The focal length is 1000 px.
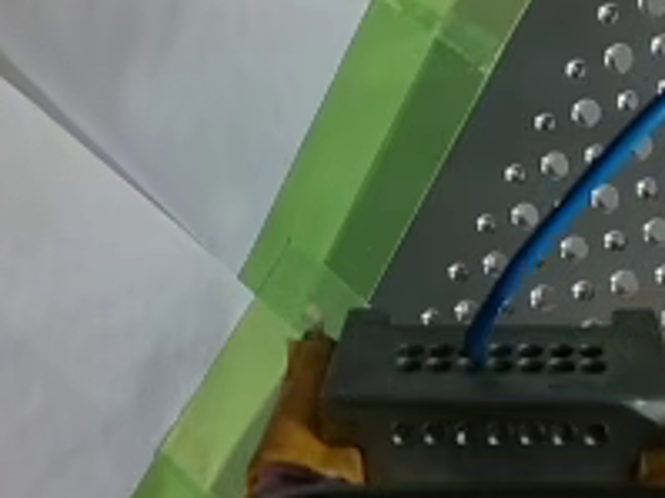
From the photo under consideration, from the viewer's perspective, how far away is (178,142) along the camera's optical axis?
15.53 inches

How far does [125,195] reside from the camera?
16.17 inches

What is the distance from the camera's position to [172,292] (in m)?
0.407

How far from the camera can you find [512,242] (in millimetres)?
332

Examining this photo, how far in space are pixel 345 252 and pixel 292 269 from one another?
0.024m

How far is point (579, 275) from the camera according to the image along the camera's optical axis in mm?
321

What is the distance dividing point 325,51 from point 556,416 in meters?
0.257

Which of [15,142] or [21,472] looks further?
[21,472]

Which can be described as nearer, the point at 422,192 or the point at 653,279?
the point at 653,279

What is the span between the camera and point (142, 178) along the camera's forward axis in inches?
16.00

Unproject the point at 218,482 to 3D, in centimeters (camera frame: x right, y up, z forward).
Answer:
(-4.4, -9.1, 40.7)

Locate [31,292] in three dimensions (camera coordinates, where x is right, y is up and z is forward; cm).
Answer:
(-12.5, -1.8, 44.9)

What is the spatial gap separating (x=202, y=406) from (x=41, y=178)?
0.379 ft

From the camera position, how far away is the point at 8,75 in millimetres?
441

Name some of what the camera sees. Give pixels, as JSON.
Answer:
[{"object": "grey connector", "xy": [499, 386]}]

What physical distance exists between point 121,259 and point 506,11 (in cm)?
18.7

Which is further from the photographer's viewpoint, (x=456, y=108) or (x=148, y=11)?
(x=148, y=11)

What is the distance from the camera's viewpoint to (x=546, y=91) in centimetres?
31.9
